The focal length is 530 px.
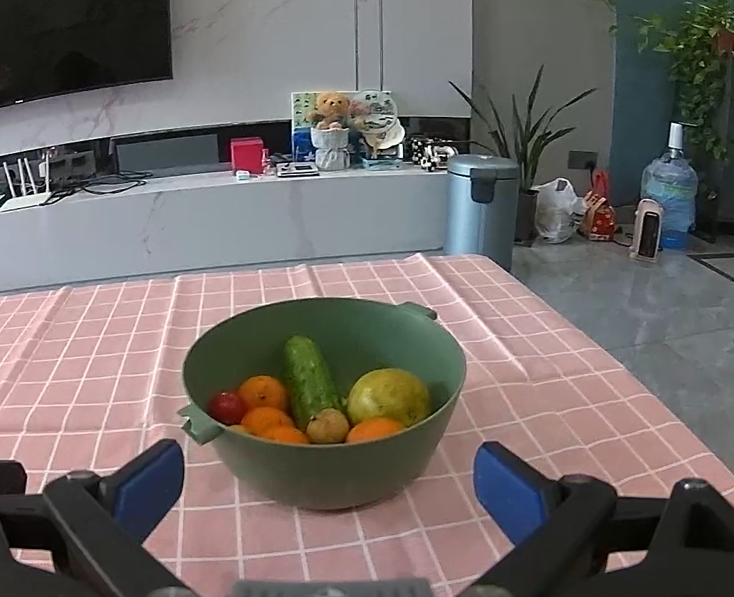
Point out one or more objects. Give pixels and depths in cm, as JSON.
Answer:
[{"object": "red tomato", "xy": [227, 405], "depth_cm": 36.7}, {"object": "bowl", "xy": [325, 468], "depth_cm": 28.4}]

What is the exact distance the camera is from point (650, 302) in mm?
1639

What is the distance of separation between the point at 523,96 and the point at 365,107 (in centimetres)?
72.6

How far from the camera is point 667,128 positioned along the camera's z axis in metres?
2.343

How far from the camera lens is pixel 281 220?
6.084ft

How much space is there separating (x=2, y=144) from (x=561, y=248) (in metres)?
2.308

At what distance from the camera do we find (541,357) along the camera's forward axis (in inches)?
20.41

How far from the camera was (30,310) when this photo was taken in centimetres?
60.3

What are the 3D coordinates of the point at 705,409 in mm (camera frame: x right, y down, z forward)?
(821, 256, 1076)

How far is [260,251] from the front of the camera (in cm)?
187.8

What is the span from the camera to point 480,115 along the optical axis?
212.0cm

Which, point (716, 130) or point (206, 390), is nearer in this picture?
point (206, 390)

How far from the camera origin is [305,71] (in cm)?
190.1

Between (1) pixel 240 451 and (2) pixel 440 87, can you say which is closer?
(1) pixel 240 451

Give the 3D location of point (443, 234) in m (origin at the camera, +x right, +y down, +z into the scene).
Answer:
(0.291, -0.243, 2.017)

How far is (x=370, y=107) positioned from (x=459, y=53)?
454mm

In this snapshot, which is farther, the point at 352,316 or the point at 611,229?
the point at 611,229

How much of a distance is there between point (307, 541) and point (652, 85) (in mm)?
2700
